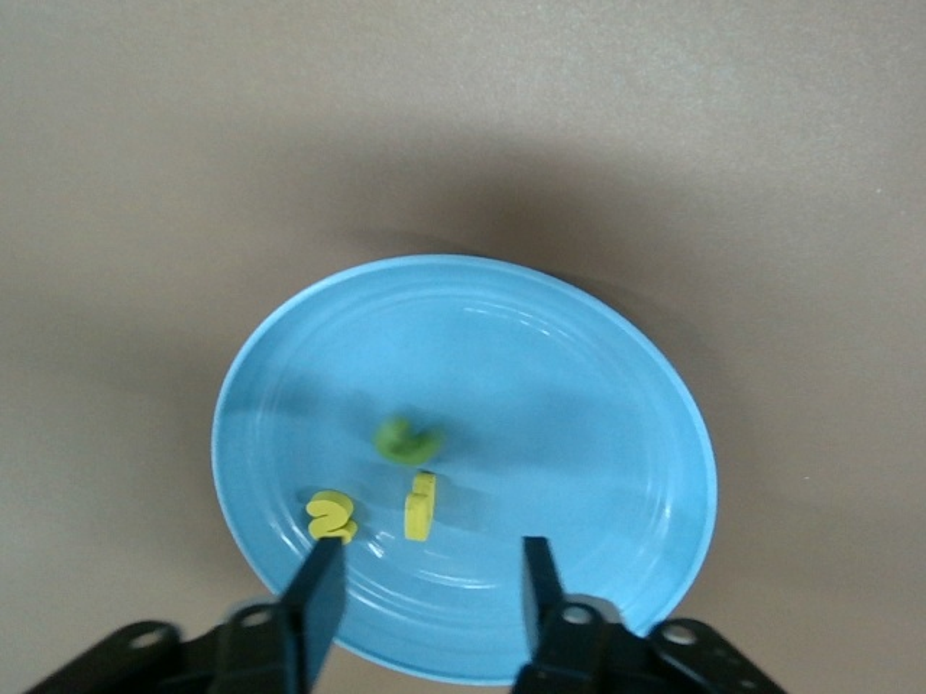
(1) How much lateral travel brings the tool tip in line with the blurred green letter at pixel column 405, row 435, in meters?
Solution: It comes to 0.015 meters left.
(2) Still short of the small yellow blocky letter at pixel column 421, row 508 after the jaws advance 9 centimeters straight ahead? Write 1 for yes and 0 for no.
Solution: 0
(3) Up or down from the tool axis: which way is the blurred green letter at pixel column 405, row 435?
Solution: You'd move up.
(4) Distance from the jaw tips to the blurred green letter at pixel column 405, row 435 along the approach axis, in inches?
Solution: Still 2.8 inches.
